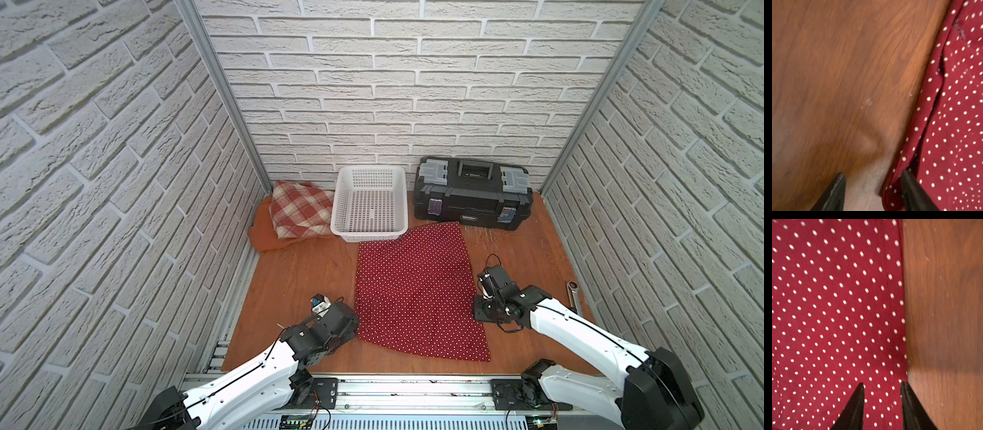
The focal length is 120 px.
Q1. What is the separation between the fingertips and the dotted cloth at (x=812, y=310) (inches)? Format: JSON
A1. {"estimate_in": 4.5}

